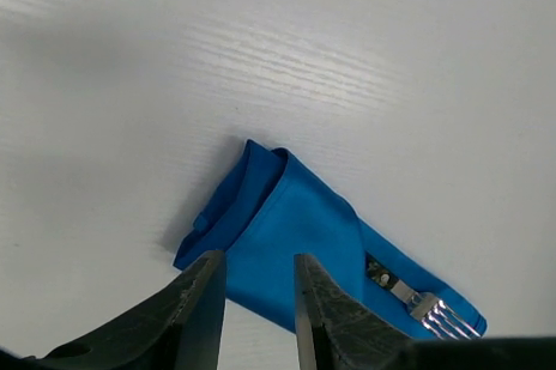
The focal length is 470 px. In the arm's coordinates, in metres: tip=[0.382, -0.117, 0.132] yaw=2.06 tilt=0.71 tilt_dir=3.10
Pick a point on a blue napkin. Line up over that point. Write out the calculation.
Blue napkin: at (271, 211)
Going straight down, the gripper lands at: (178, 180)
Offset right in the picture ≈ 0.042 m
Offset up in the picture ≈ -0.014 m
Picture right, in the arm's axes = (cos(yaw), sin(yaw)) = (cos(2.06), sin(2.06)) = (-0.470, 0.883)
Picture up, in the arm's axes = (-sin(yaw), cos(yaw)) = (-0.883, -0.470)
Move = offset right × picture right + offset up × picture up = 0.042 × (-0.470, 0.883) + (-0.014) × (-0.883, -0.470) = (-0.007, 0.044) m
Target = tip + move = (0.382, -0.117) + (-0.007, 0.044) = (0.375, -0.073) m
Distance to move = √((-0.007)² + 0.044²) = 0.045 m
Lined up before moving (within 0.02 m)? 0.045 ≥ 0.02, so no
